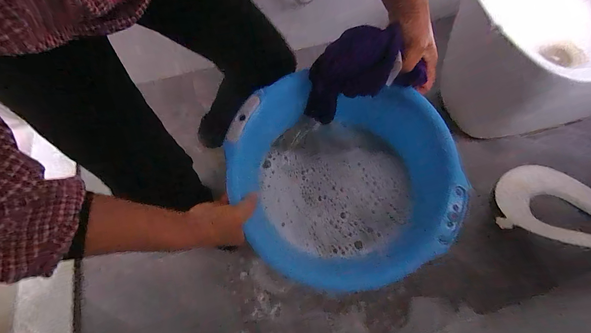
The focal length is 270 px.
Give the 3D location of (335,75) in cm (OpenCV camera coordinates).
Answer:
(6.3, -14.3, 42.0)

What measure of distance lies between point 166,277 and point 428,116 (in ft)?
2.41

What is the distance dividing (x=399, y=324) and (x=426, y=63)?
641mm

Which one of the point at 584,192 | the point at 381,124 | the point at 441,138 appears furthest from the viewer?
the point at 584,192

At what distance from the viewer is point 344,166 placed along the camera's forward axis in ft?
1.59

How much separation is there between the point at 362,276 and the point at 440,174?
0.19 meters

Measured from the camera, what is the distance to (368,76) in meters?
0.39

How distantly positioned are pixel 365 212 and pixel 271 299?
411mm

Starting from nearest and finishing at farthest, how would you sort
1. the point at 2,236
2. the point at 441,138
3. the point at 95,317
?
1. the point at 2,236
2. the point at 441,138
3. the point at 95,317

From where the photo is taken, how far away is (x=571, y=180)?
809 mm

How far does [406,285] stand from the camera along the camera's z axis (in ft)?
2.38

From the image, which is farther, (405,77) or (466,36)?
(466,36)

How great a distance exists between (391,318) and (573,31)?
97.6 centimetres

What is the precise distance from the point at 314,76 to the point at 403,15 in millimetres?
148

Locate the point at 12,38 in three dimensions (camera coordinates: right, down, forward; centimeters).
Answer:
(-18.7, -8.4, 17.7)

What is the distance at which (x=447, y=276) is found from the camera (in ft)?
2.37

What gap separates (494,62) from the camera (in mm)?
852

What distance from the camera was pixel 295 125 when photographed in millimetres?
499

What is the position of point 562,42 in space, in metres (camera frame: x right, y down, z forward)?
(0.801, -0.372, 0.803)

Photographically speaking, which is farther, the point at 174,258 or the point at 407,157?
the point at 174,258

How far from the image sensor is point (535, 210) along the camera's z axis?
30.86 inches

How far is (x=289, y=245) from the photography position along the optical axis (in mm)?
432

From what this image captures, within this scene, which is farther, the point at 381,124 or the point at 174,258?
the point at 174,258
